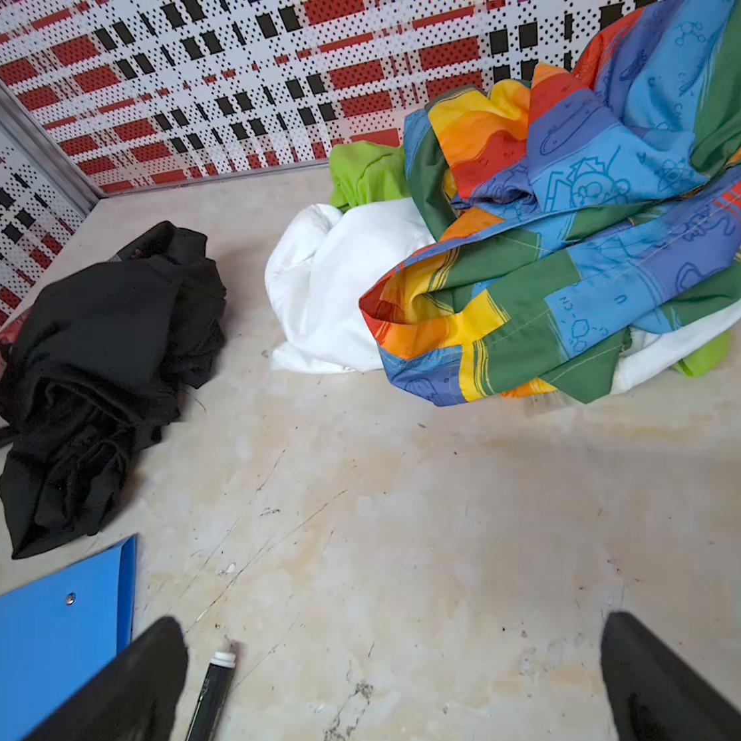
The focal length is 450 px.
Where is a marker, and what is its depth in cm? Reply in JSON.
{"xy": [219, 672], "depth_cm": 27.8}
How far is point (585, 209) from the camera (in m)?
0.261
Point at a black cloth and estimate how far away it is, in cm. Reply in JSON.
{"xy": [122, 336], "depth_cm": 38.6}
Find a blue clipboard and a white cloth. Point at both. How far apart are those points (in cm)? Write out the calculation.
Blue clipboard: at (20, 650), depth ~ 32.2 cm
White cloth: at (334, 253), depth ~ 37.1 cm
Gap in the image plane ~ 35.8 cm
Depth gap = 37.1 - 32.2 = 4.9 cm
Distance = sqrt(gap in the image plane**2 + depth gap**2) = sqrt(35.8**2 + 4.9**2) = 36.1 cm
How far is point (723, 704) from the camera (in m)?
0.070
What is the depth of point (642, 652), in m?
0.080
